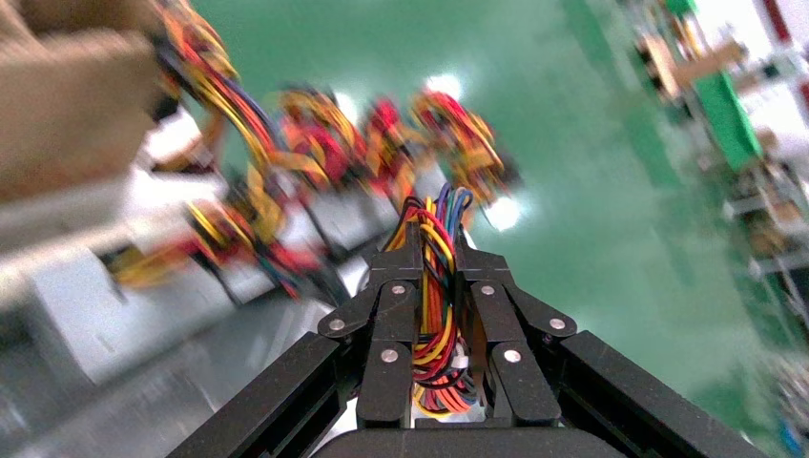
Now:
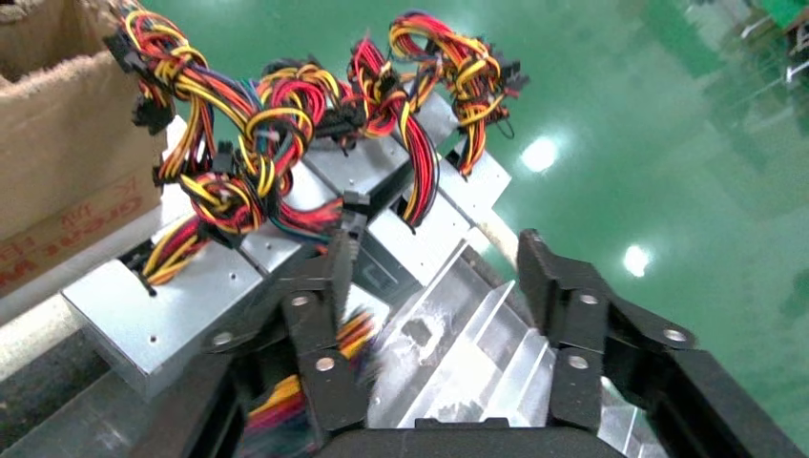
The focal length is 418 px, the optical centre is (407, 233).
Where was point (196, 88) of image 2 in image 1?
[220, 100]
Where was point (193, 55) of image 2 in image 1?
[225, 69]
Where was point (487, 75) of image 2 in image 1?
[488, 167]
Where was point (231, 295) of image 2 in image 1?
[196, 313]
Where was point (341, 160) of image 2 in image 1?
[334, 203]
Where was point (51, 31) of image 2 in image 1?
out of view
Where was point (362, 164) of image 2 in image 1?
[351, 211]
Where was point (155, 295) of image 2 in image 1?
[121, 297]
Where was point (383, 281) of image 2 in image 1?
hidden
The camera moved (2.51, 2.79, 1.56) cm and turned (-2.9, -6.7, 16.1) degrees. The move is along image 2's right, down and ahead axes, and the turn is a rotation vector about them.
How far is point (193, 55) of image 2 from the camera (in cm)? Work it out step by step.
Same point in image 1: (225, 69)
Lens distortion: small
Without the rotation = (225, 69) rotated by (2.9, 6.7, -16.1) degrees = (238, 102)
Disparity in y = 102 − 55 = 47 px
Pixels from centre = 102 − 233 = -131 px
Depth = (focal length × move down − pixels from centre × move ahead) / disparity = (418 × 2.79 − (-131) × 1.56) / 47 = (1166.22 − (-204.36)) / 47 = 1370.58 / 47 = 29.2 cm
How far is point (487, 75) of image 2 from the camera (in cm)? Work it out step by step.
Same point in image 1: (488, 167)
Lens distortion: small
Without the rotation = (488, 167) rotated by (2.9, 6.7, -16.1) degrees = (515, 116)
Disparity in y = 116 − 75 = 41 px
Pixels from centre = 116 − 233 = -117 px
Depth = (focal length × move down − pixels from centre × move ahead) / disparity = (418 × 2.79 − (-117) × 1.56) / 41 = (1166.22 − (-182.52)) / 41 = 1348.74 / 41 = 32.9 cm
